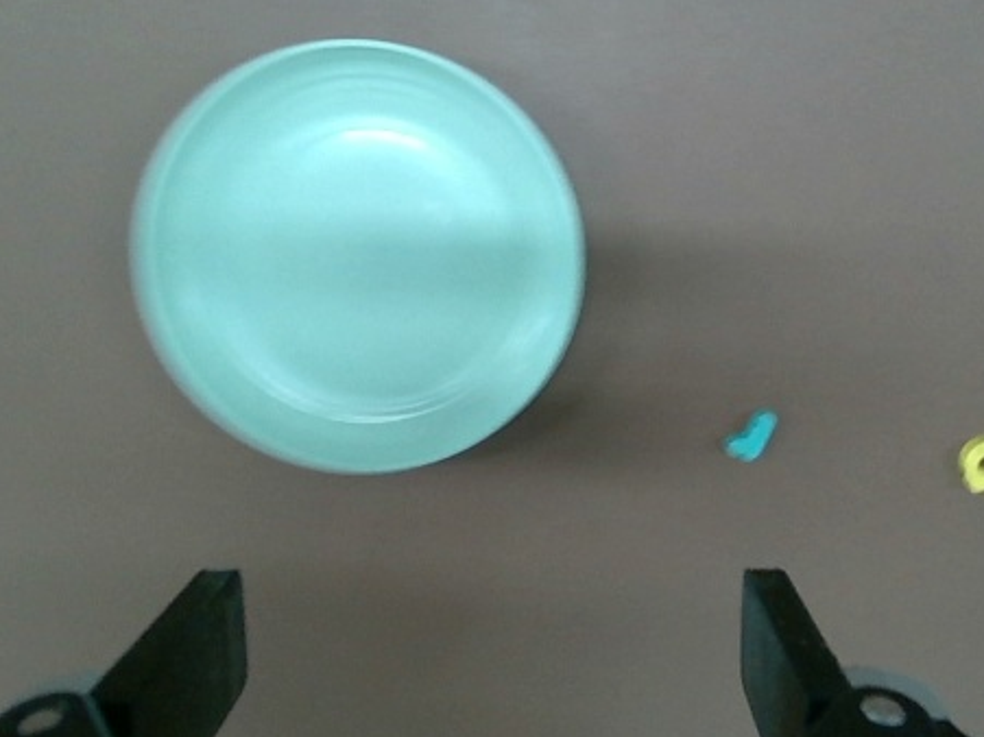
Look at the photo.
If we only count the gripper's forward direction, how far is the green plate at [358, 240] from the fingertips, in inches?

9.3 in

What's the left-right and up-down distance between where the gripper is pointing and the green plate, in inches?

left: 3.1 in, up: 2.1 in

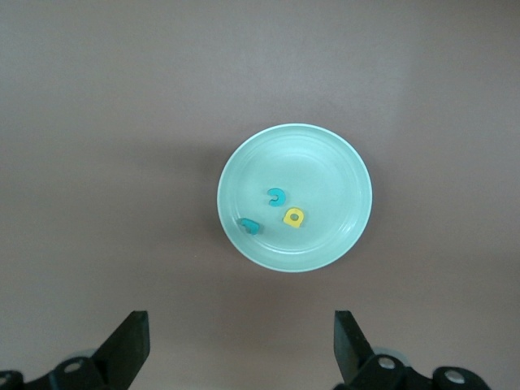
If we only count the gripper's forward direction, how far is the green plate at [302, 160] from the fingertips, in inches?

10.0 in

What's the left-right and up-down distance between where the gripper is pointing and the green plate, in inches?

right: 2.4 in, up: 3.5 in

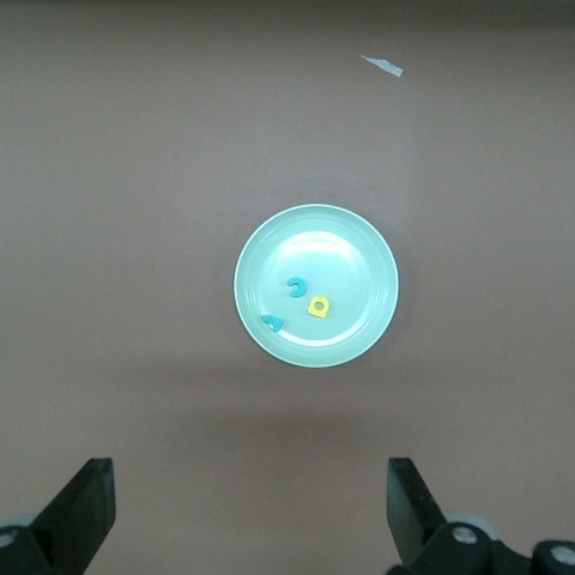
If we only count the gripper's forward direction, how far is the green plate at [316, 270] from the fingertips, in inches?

16.5 in

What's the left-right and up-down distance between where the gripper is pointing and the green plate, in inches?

right: 2.1 in, up: 2.1 in

